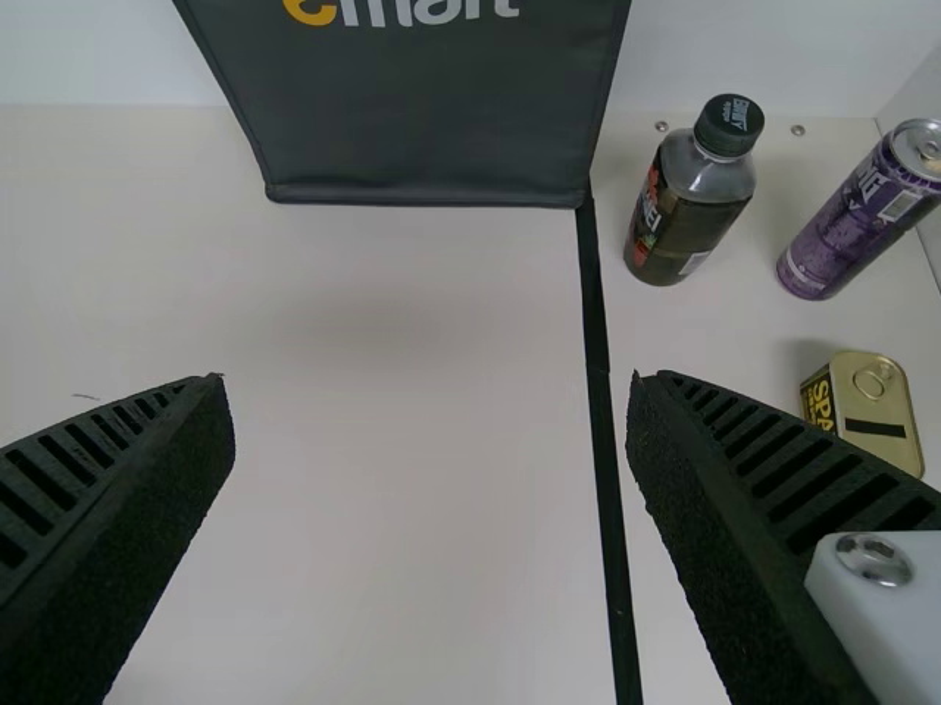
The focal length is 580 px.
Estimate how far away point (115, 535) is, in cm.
7.4
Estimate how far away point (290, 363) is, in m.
0.47
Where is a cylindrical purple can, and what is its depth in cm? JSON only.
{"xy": [857, 218], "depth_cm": 41.6}
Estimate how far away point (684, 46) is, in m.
0.53
